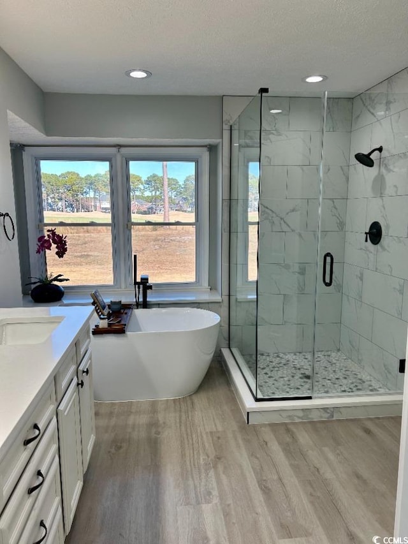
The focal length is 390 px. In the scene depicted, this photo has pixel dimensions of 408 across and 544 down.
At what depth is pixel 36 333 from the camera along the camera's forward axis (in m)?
2.09

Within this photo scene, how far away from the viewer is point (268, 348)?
11.3 ft

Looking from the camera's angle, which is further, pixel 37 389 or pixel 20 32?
pixel 20 32

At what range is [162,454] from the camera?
2.43m

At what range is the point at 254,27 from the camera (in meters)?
2.16

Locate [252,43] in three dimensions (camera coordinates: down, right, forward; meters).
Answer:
(-1.37, 0.29, 2.36)

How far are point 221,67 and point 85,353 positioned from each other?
83.9 inches

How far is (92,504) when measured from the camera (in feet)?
6.65

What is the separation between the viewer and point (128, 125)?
3484 mm

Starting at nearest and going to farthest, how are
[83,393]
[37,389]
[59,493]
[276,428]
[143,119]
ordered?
[37,389] < [59,493] < [83,393] < [276,428] < [143,119]

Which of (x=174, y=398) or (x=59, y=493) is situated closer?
(x=59, y=493)

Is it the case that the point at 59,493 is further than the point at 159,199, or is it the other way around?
the point at 159,199

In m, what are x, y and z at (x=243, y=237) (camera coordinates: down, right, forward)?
(-0.30, 0.34, 3.41)

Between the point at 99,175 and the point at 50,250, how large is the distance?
91cm

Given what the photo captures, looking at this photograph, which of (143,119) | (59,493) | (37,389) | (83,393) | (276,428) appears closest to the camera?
(37,389)

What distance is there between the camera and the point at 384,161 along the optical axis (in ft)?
10.3

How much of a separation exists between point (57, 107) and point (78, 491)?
9.74ft

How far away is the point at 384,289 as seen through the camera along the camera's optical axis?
125 inches

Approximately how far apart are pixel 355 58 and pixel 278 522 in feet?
9.20

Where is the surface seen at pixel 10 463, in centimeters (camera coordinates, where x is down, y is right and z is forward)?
(52, -52, 107)

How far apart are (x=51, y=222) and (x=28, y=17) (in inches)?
85.6

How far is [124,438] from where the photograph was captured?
2.60 meters

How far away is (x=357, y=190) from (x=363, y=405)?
178 centimetres
